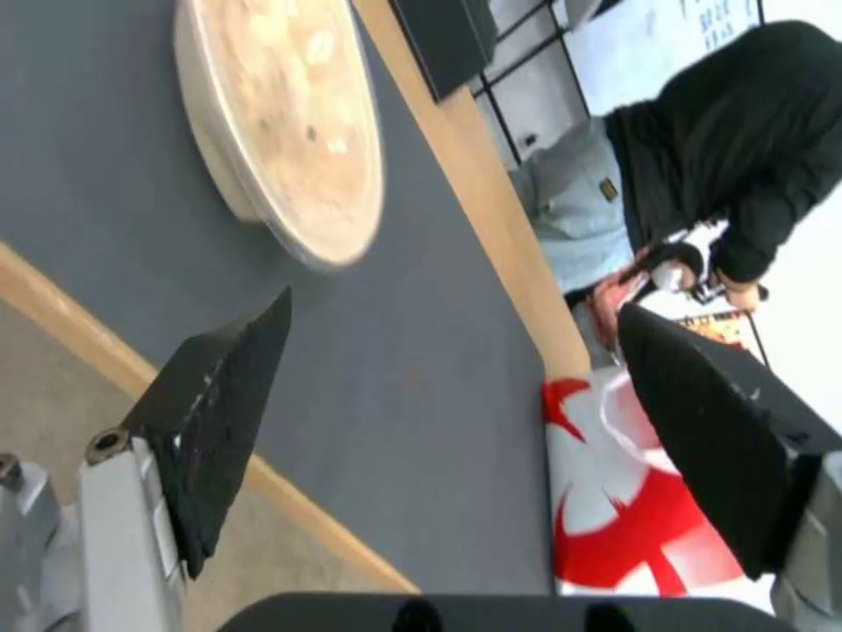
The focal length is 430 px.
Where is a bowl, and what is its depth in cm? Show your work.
Pixel: (290, 124)
Edges: (197, 144), (375, 114)
Size in pixels = √((375 − 197)² + (144 − 114)²) = 181 px
Physical size ≈ 12.3 cm
Depth = focal length × physical size ÷ size in pixels = 430 × 12.3 ÷ 181 = 29.2 cm
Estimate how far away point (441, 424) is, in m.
0.431
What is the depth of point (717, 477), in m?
0.088
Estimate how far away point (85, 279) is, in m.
0.204
